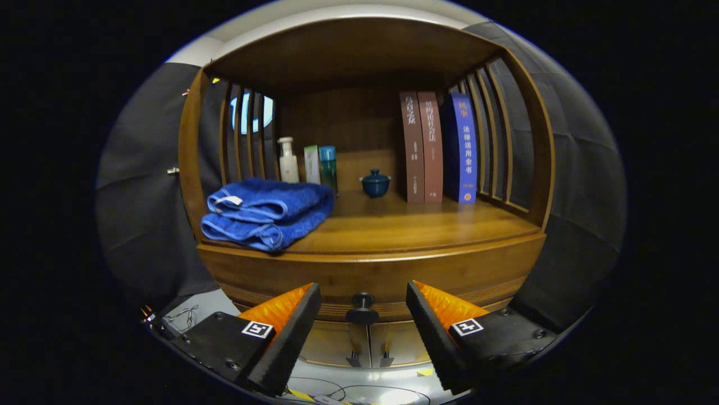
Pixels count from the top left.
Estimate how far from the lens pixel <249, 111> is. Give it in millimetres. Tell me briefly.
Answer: Pixel <249, 111> has a depth from the camera of 315mm.
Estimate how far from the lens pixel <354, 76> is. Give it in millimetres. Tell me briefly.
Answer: Pixel <354, 76> has a depth from the camera of 366mm.
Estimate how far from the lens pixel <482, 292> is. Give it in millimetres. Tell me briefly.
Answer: Pixel <482, 292> has a depth from the camera of 194mm.
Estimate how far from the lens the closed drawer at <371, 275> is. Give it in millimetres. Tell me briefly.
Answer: The closed drawer at <371, 275> has a depth from the camera of 189mm.
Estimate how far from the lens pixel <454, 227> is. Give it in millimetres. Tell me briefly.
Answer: Pixel <454, 227> has a depth from the camera of 231mm.
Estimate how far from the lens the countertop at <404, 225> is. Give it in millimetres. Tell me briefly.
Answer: The countertop at <404, 225> has a depth from the camera of 258mm.
